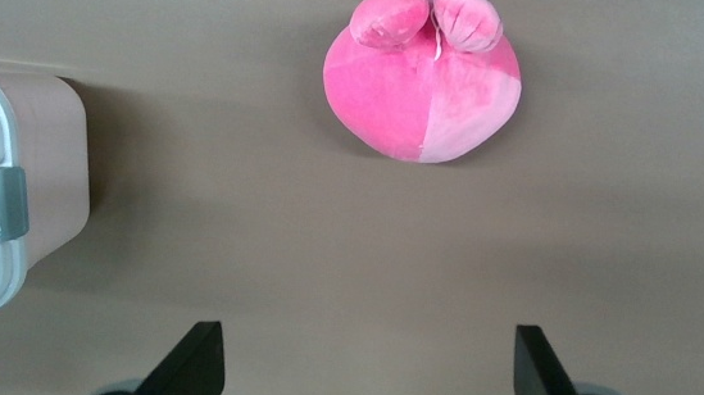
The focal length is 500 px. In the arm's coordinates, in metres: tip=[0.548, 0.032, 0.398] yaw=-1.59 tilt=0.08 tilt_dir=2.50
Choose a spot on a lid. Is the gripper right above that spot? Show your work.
Lid: at (9, 177)
Spot straight below the gripper: (407, 162)
Gap right in the picture ~ -0.331 m
Gap up in the picture ~ 0.002 m
Picture right, in the arm's axes = (cos(yaw), sin(yaw)) = (cos(-1.59), sin(-1.59)) = (-0.019, -1.000)
Picture up, in the arm's axes = (-sin(yaw), cos(yaw)) = (1.000, -0.019)
Move = gap right * picture right + gap up * picture up = -0.331 * (-0.019, -1.000) + 0.002 * (1.000, -0.019) = (0.008, 0.331) m
New position = tip + move = (0.548, 0.032) + (0.008, 0.331) = (0.556, 0.363) m
Distance to move = sqrt(0.008**2 + 0.331**2) = 0.331 m
Lined up (within 0.02 m)? 0.331 >= 0.02, so no
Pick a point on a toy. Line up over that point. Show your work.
Toy: at (422, 75)
Spot straight below the gripper: (407, 162)
Gap right in the picture ~ 0.014 m
Gap up in the picture ~ 0.082 m
Picture right, in the arm's axes = (cos(yaw), sin(yaw)) = (cos(-1.59), sin(-1.59)) = (-0.019, -1.000)
Picture up, in the arm's axes = (-sin(yaw), cos(yaw)) = (1.000, -0.019)
Move = gap right * picture right + gap up * picture up = 0.014 * (-0.019, -1.000) + 0.082 * (1.000, -0.019) = (0.082, -0.016) m
New position = tip + move = (0.548, 0.032) + (0.082, -0.016) = (0.630, 0.016) m
Distance to move = sqrt(0.082**2 + (-0.016)**2) = 0.084 m
Lined up already (within 0.02 m)? 0.084 >= 0.02, so no
